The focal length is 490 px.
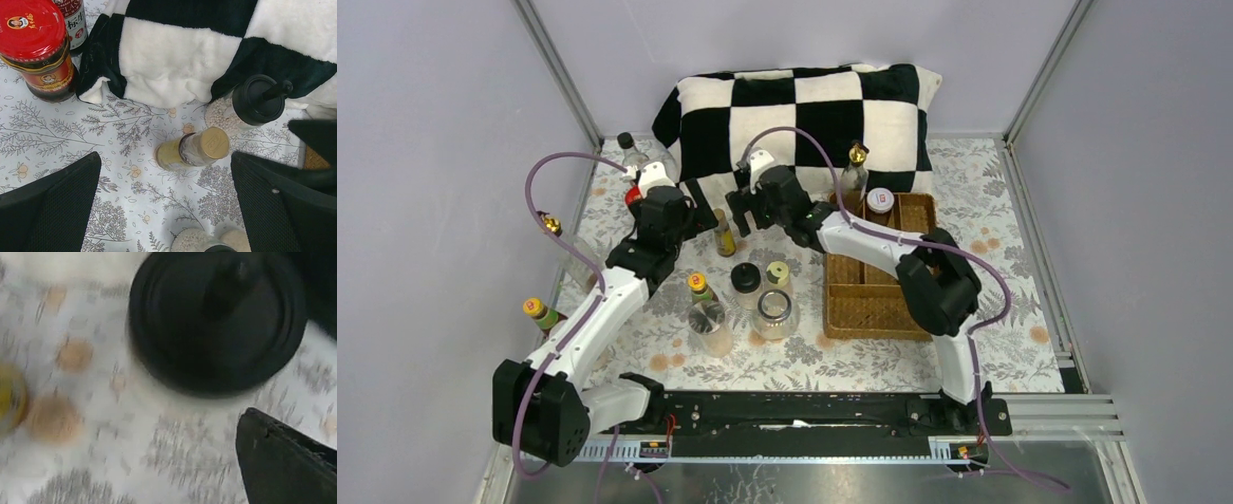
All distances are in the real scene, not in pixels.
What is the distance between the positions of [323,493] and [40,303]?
0.219 meters

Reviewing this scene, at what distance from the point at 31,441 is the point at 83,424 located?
3.1 centimetres

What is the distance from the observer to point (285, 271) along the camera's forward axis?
17.3 cm

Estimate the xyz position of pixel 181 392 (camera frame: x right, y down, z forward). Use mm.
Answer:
(4, 5, 172)

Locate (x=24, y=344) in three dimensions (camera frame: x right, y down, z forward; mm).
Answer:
(-84, -19, 274)

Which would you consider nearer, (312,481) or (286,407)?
(312,481)

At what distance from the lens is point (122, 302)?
0.282 metres

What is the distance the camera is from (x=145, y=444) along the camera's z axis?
10.64 inches

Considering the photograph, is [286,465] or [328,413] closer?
[286,465]

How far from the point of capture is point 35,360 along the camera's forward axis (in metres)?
0.273

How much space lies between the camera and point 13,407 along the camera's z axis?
23.6 centimetres

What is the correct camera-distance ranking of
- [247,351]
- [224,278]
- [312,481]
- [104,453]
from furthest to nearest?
[104,453] → [247,351] → [224,278] → [312,481]

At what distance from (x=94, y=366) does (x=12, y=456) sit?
68 mm

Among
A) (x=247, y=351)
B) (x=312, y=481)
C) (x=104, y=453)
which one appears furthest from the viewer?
(x=104, y=453)

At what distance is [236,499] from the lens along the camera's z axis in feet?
0.883

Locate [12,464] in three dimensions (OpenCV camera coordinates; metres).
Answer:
(-0.087, 0.048, 0.263)

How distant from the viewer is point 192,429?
0.273m

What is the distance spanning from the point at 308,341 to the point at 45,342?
0.487 feet

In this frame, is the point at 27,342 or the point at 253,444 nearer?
the point at 253,444

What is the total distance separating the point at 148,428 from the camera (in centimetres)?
27.2

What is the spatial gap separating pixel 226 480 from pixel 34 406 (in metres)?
0.113

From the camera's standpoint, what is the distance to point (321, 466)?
0.102 metres

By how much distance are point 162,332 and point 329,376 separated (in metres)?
0.147
